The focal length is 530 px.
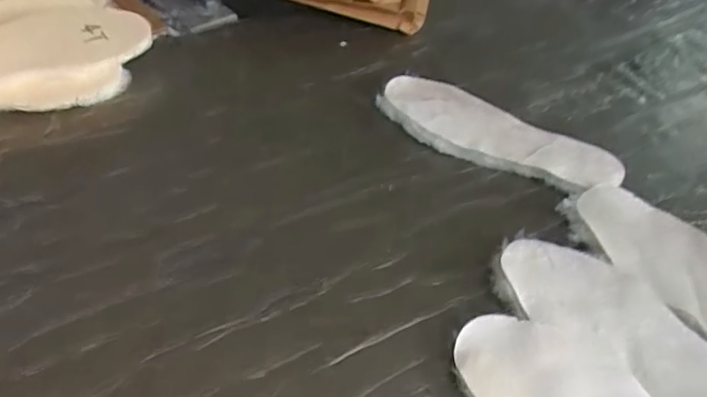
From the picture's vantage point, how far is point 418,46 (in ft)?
2.322

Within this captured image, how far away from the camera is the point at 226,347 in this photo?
392 mm

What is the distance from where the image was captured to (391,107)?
59.1cm

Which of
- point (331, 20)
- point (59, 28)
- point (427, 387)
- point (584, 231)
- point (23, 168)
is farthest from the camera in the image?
point (331, 20)

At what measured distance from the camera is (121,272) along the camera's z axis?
0.437 meters

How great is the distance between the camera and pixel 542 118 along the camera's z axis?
60.8 cm

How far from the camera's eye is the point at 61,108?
58.6 cm

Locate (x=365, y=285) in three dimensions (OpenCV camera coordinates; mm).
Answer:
(10, 71, 432)

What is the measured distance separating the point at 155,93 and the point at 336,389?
1.415ft

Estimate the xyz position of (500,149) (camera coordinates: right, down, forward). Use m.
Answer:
(0.148, -0.049, 0.536)

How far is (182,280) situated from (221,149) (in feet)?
0.576

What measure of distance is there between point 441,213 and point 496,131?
0.405 feet

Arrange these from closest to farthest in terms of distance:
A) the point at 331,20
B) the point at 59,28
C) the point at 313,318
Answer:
the point at 313,318
the point at 59,28
the point at 331,20

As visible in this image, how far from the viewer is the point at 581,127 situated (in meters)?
0.594

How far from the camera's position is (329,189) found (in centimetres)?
51.1

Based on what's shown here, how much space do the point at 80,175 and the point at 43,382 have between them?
22.0cm

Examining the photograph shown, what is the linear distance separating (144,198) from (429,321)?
0.286 meters

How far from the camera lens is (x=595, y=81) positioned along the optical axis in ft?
2.123

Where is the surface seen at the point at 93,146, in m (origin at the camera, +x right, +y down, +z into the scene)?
(-0.270, -0.055, 0.553)

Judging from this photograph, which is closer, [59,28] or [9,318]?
[9,318]

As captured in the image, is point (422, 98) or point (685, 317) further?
point (422, 98)

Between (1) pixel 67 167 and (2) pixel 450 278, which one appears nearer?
(2) pixel 450 278

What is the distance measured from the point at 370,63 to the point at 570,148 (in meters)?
0.284
